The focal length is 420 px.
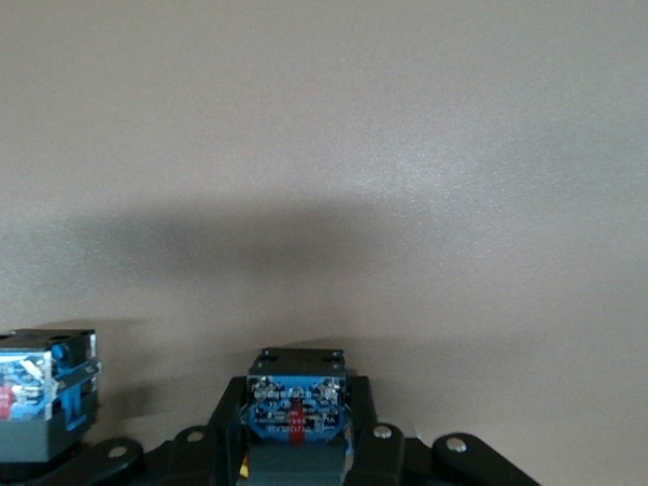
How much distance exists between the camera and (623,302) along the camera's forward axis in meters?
0.17

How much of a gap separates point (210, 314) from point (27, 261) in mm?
77

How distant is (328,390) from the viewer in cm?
14.2

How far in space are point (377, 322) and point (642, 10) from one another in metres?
0.16

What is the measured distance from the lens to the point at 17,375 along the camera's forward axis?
142 mm

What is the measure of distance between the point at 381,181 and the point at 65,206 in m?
0.13

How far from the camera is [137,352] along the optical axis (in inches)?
6.67

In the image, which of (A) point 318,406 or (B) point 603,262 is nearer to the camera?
(A) point 318,406

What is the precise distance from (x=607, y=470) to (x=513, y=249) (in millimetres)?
101

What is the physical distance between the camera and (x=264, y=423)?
14.1 cm

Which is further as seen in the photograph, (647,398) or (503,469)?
(647,398)

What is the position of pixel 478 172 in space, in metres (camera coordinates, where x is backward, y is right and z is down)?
(-0.164, 0.061, -0.028)

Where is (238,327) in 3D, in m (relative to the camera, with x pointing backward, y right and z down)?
(-0.168, -0.035, 0.034)

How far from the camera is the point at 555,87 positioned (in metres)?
0.16

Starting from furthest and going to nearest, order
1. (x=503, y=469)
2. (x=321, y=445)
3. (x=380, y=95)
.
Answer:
(x=380, y=95) > (x=321, y=445) > (x=503, y=469)

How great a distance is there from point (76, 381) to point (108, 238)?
0.183 feet

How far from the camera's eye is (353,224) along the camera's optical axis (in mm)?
166

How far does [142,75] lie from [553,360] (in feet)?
0.66

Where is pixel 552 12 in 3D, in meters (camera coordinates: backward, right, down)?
(-0.161, 0.089, -0.090)

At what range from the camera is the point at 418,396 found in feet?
0.56

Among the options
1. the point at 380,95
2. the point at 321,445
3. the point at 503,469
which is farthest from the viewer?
the point at 380,95

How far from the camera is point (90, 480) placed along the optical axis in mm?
97

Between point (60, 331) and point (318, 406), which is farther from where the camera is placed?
point (60, 331)
